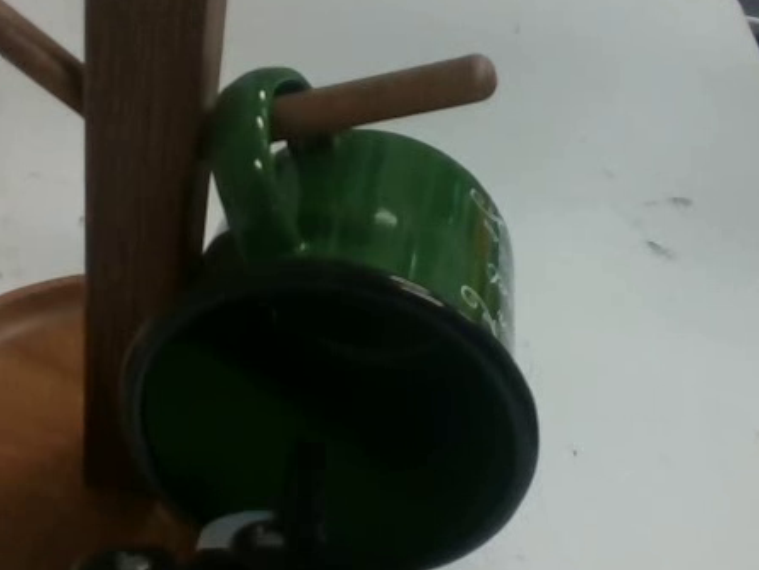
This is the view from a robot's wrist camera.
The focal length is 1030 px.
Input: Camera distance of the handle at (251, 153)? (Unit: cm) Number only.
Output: 20.5
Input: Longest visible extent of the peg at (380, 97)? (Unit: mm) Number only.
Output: 47
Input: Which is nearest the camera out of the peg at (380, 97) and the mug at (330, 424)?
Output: peg
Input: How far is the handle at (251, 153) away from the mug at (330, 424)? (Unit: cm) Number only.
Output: 8.7
